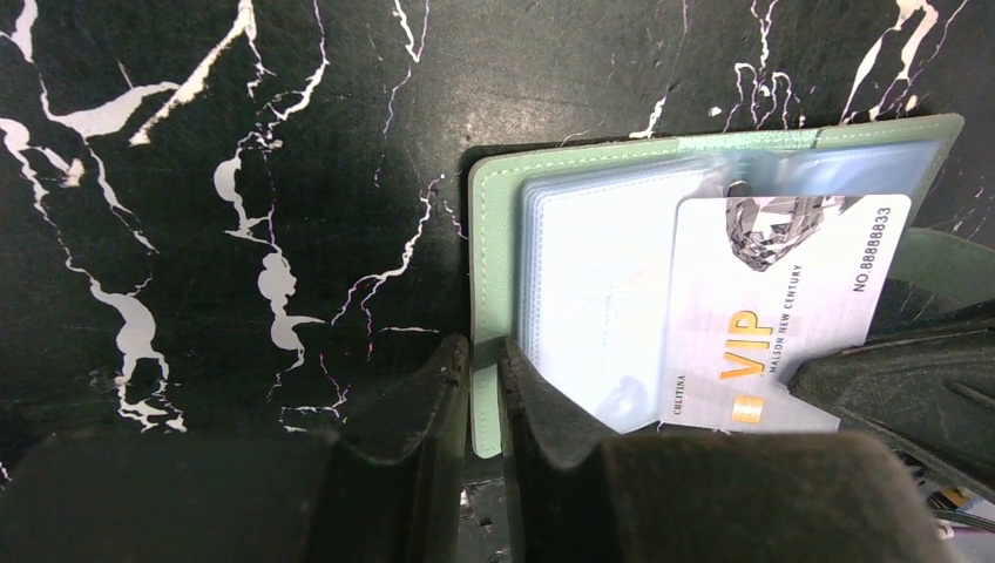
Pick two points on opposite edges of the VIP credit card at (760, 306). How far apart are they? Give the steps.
True size ≈ 5.5 cm
Endpoints: (670, 298), (871, 318)
Size in pixels = √((871 - 670)² + (318 - 298)²) = 202 px
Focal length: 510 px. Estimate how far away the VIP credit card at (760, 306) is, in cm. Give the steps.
Depth = focal length · true size / size in pixels = 510 · 5.5 / 202 = 13.9 cm
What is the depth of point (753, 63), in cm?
13.0
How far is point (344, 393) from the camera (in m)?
0.15
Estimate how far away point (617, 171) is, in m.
0.13
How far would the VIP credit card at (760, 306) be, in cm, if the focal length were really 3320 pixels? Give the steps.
Depth = focal length · true size / size in pixels = 3320 · 5.5 / 202 = 90.4 cm
